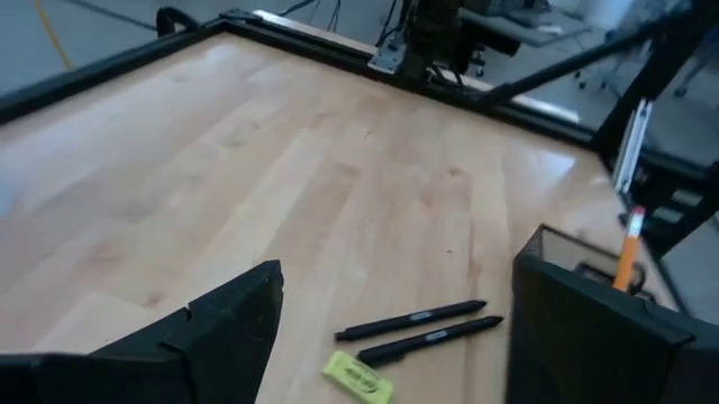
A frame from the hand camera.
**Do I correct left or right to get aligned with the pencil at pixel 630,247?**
right

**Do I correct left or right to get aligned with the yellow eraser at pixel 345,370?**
left

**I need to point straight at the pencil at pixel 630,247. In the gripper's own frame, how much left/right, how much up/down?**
6.5 in right; 2.0 in down

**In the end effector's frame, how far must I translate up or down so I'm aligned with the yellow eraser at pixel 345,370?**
5.5 in down

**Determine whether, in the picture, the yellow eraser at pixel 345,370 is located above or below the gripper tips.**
below

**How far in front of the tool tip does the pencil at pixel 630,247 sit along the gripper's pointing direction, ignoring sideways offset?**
4.6 in

